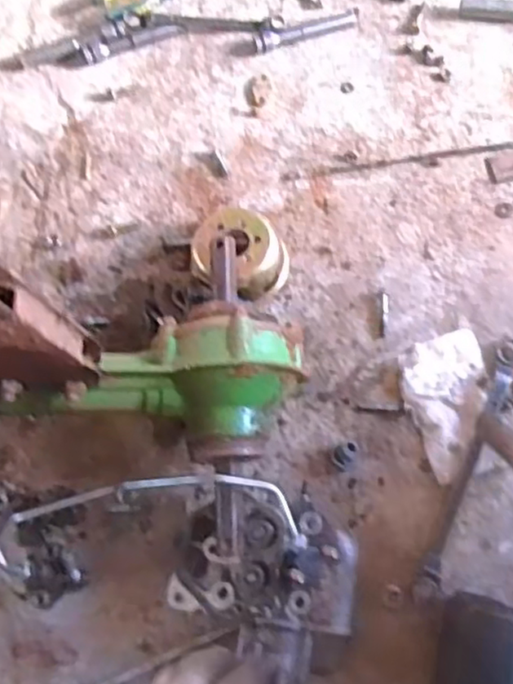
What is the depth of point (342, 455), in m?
0.61
